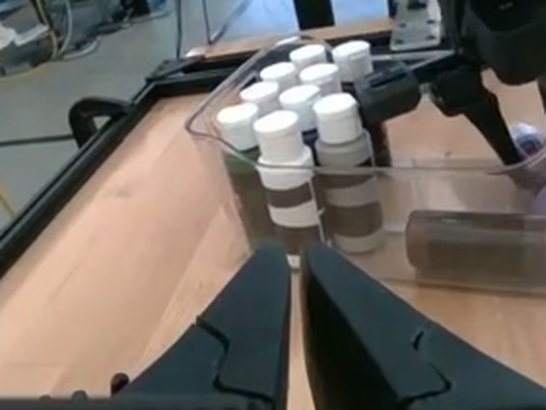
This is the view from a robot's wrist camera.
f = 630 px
Input: Looking at this photo, is point (416, 366) farther from the camera than point (418, 236)?
Output: no
Input: Looking at this photo, is point (88, 166) farther from the camera than point (366, 300)?
Output: yes
Input: Looking at this photo, is point (173, 84) farther from the camera than point (158, 216)?
Output: yes
Input: Point (284, 90): more than 70 cm from the lens or not?
Output: no
